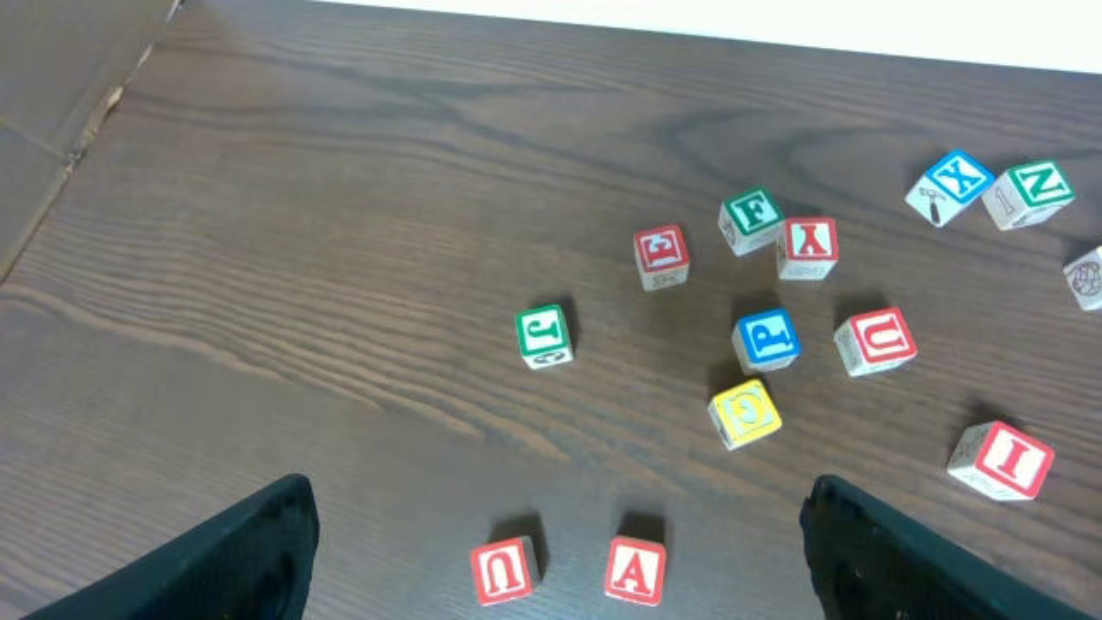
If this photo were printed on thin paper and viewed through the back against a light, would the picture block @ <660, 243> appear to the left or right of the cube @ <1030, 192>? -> Right
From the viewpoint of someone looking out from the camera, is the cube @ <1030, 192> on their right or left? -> Right
